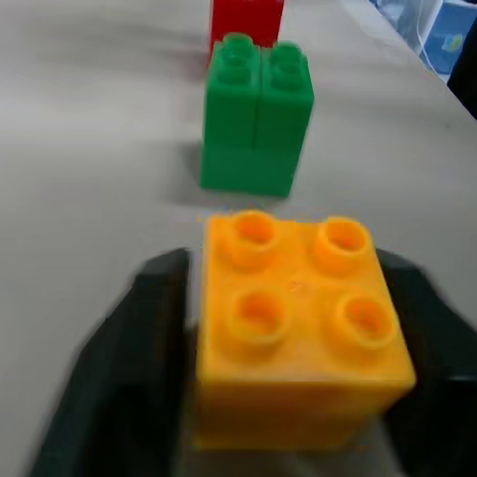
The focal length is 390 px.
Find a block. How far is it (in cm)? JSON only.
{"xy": [304, 357], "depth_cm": 6.3}
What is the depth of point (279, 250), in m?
0.08
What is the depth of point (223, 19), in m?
0.17
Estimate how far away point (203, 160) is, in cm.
12.5
